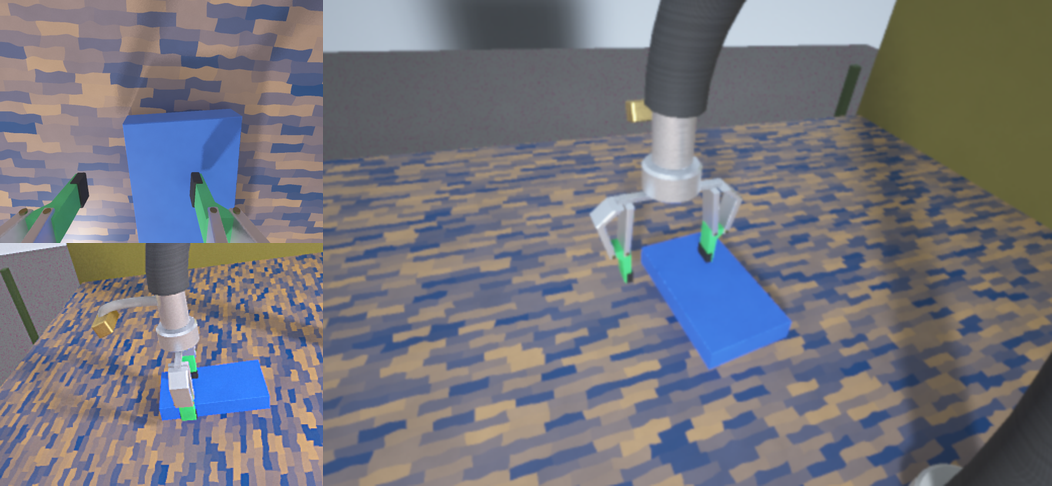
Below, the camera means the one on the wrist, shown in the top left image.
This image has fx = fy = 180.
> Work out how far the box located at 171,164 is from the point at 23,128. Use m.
0.156 m
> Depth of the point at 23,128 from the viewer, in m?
0.183 m
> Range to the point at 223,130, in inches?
6.2 in
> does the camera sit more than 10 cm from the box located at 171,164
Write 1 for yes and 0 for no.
1
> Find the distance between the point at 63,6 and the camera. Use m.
0.150 m
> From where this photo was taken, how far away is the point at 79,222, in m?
0.224 m
